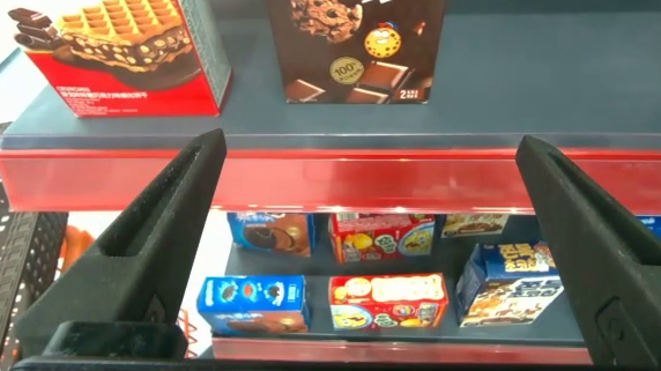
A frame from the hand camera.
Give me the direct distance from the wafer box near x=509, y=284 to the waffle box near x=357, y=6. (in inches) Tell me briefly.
The straight-line distance between the wafer box near x=509, y=284 and the waffle box near x=357, y=6 is 14.9in.
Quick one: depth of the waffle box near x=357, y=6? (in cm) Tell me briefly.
The waffle box near x=357, y=6 has a depth from the camera of 18.7cm.
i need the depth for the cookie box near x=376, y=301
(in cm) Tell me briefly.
Relative to the camera, the cookie box near x=376, y=301 sits at a depth of 47.8cm.
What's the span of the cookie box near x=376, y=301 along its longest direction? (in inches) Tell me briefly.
Along its longest axis, the cookie box near x=376, y=301 measures 5.8in.
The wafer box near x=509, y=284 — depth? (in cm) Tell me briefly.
Measured from the camera, the wafer box near x=509, y=284 is 43.5cm away.
